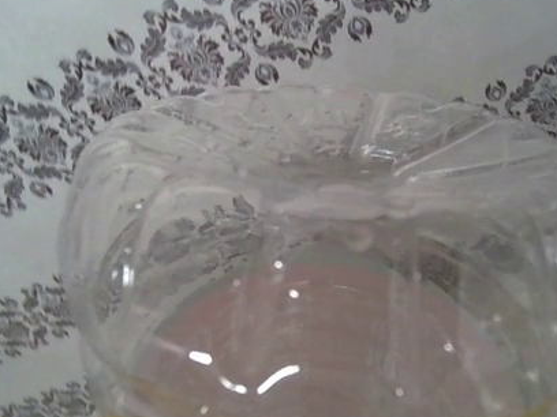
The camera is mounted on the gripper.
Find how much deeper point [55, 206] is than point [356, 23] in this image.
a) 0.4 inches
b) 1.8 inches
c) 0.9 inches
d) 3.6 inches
d) 3.6 inches
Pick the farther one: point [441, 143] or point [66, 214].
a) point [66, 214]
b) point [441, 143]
a) point [66, 214]
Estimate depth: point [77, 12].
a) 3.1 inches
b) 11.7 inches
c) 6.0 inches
b) 11.7 inches
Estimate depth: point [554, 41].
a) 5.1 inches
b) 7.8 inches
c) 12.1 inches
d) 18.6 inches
c) 12.1 inches
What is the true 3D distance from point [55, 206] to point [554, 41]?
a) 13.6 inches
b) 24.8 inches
a) 13.6 inches
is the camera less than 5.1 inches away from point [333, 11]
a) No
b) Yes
a) No
